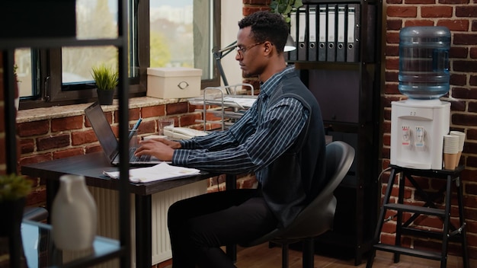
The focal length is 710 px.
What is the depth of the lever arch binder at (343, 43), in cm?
398.8
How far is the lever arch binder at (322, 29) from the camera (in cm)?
405.9
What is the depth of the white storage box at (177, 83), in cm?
391.0
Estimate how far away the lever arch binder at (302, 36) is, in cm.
411.7
